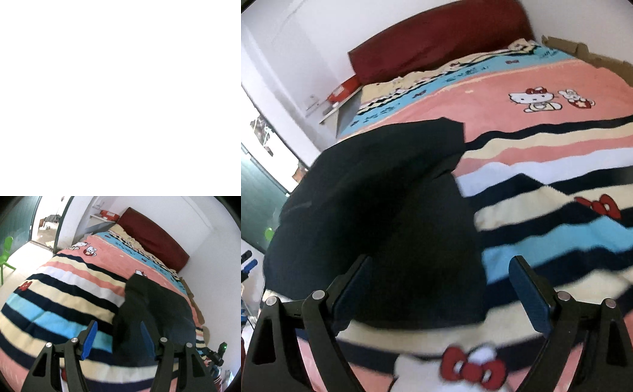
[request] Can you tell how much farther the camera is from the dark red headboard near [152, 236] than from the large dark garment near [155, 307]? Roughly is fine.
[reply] The dark red headboard near [152, 236] sits 975 millimetres further back.
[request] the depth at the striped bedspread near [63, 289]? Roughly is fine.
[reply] Estimated at 262 millimetres.
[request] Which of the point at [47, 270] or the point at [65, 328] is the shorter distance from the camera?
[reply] The point at [65, 328] is in front.
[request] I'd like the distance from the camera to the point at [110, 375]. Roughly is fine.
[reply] Close to 168 millimetres.
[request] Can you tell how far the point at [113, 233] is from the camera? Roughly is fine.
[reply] I'd say 1050 millimetres.
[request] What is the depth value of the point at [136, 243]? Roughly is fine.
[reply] Maybe 1231 millimetres.
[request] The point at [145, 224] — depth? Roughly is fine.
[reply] Around 1098 millimetres.
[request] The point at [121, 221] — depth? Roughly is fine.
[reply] It's 1096 millimetres away.
